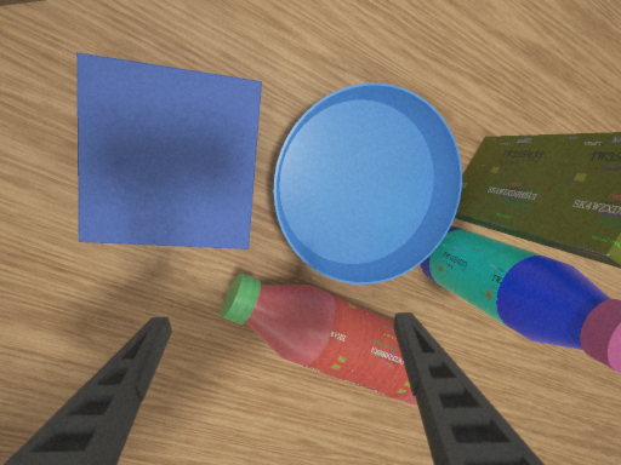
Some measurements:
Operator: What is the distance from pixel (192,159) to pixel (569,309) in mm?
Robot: 210mm
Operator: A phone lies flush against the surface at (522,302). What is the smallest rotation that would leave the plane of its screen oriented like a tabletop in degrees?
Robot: 72 deg
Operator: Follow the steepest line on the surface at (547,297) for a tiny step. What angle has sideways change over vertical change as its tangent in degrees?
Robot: 20 deg
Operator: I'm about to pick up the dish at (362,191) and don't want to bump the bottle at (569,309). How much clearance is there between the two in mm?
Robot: 5mm
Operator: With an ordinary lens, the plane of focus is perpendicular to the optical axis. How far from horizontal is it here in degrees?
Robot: 19 deg
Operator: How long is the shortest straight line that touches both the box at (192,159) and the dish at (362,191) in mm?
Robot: 12mm
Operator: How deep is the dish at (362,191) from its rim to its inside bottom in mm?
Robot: 23mm
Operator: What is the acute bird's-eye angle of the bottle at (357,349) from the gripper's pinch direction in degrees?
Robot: 29 deg
